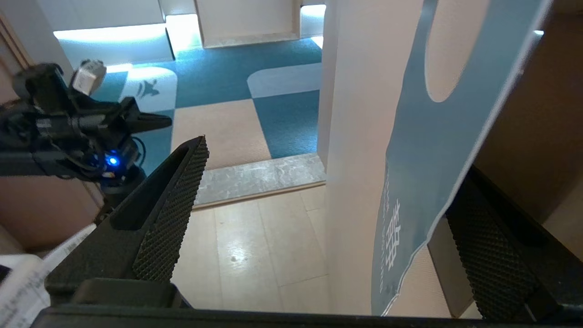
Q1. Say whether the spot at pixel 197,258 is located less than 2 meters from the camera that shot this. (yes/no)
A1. yes

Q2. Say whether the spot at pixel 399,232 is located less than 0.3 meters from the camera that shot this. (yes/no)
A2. yes

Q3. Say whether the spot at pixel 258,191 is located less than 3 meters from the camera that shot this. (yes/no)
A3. yes

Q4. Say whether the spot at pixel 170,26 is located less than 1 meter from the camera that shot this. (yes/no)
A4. no

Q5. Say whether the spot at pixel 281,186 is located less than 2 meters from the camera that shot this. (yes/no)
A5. yes

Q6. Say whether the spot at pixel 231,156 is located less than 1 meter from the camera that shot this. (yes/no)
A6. no

